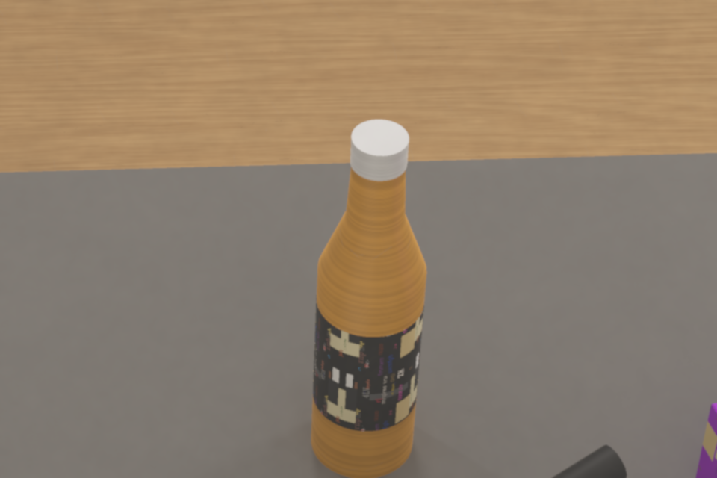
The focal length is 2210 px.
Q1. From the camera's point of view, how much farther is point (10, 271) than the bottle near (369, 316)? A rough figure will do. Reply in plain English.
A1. Measured from the camera, point (10, 271) sits behind the bottle near (369, 316) by 21 centimetres.

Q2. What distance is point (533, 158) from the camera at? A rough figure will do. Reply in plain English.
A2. Relative to the camera, point (533, 158) sits at a depth of 151 centimetres.

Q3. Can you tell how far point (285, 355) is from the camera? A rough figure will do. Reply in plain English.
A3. Point (285, 355) has a depth from the camera of 136 centimetres.

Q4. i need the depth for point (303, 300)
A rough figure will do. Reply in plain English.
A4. The distance between the lens and point (303, 300) is 139 centimetres.

